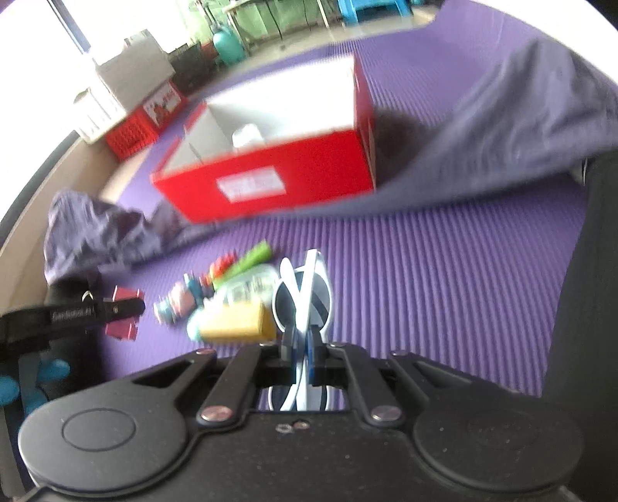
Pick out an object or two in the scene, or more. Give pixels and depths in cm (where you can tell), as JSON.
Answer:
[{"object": "clear packet", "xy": [251, 288]}, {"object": "yellow block", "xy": [235, 324], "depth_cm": 26.3}]

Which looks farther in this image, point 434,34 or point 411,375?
point 434,34

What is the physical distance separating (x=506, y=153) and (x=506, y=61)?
131 mm

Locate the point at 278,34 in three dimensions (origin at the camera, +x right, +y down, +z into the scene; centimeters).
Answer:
(-16.2, -140.6, 134.5)

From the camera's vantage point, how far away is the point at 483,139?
24.4 cm

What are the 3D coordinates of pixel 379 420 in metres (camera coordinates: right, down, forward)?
(0.016, 0.033, 0.053)

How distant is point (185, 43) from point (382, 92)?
5.622ft

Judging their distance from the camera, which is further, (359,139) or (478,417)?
(359,139)

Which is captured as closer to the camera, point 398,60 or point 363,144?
point 363,144

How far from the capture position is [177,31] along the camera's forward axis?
131.2cm

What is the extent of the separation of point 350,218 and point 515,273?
0.192m

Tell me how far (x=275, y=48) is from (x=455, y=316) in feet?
4.703

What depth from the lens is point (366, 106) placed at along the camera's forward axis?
0.333 m

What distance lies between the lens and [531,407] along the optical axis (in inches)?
1.86

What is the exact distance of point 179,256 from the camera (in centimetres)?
40.5

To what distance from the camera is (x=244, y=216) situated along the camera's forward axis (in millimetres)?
385

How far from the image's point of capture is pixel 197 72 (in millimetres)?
1143

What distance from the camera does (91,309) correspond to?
158 millimetres
